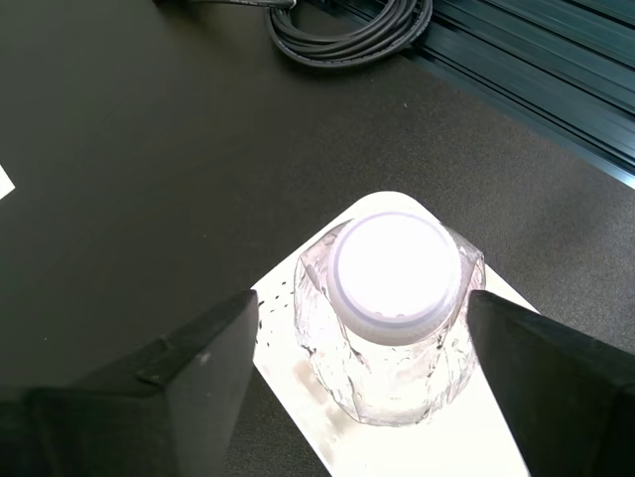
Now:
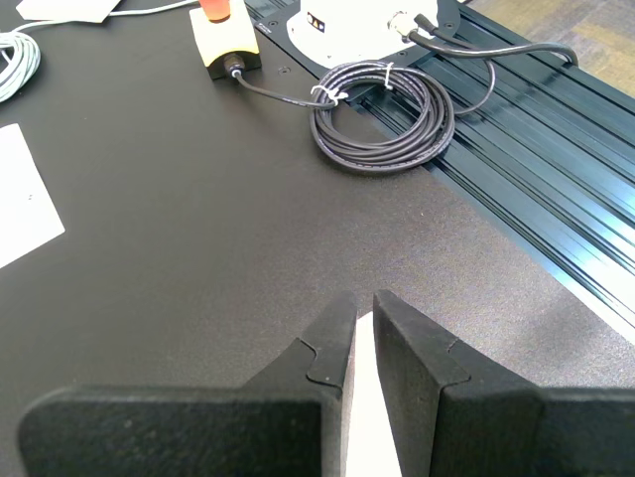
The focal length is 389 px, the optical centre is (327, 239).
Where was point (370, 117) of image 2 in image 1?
[338, 14]
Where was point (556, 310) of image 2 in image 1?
[571, 184]
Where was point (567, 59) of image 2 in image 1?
out of view
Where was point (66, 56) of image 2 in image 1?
out of view
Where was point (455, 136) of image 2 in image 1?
[438, 19]
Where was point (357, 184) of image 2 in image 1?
[329, 86]
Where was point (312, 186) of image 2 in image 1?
[278, 96]
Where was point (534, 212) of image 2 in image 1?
[534, 84]
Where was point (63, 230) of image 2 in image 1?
[12, 187]
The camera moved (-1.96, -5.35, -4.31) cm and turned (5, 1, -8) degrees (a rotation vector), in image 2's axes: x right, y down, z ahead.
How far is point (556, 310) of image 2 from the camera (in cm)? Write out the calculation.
In image 1: (571, 184)
Lens distortion: small
Corrected for the turn = (571, 184) rotated by (-5, -1, 8) degrees = (563, 252)
Shift in y = 252 - 310 = -58 px
Pixels from centre = 252 - 239 = 13 px
Depth = (focal length × move down - pixels from centre × move ahead) / shift = (389 × (-5.35) - 13 × (-4.31)) / (-58) = (-2081.15 - (-56.03)) / (-58) = -2025.12 / (-58) = 34.9 cm
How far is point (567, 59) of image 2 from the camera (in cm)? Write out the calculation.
In image 1: out of view, so can't triangulate
Depth ≈ 51.5 cm
